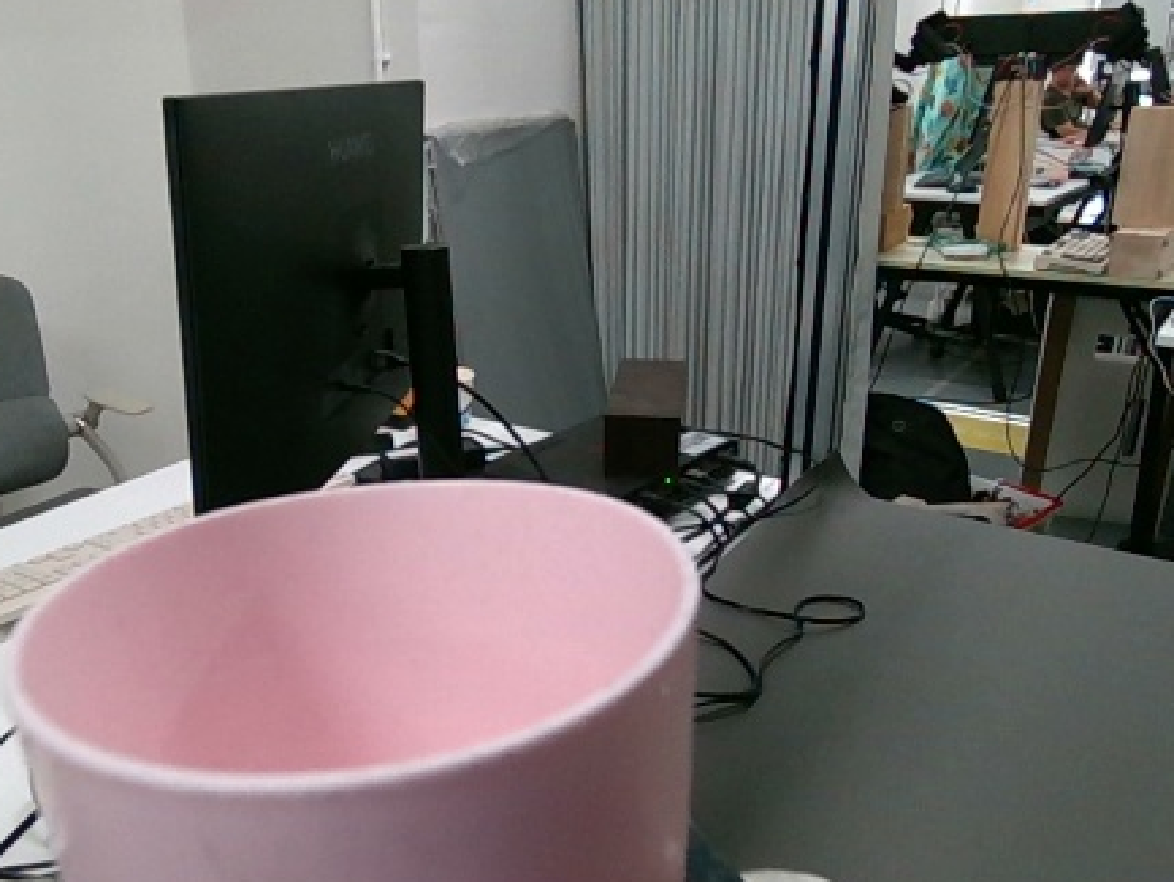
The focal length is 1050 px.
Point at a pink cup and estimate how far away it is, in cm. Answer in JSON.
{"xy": [356, 739], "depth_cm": 14.8}
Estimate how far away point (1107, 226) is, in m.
2.346
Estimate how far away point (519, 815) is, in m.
0.084
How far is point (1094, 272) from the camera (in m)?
2.272
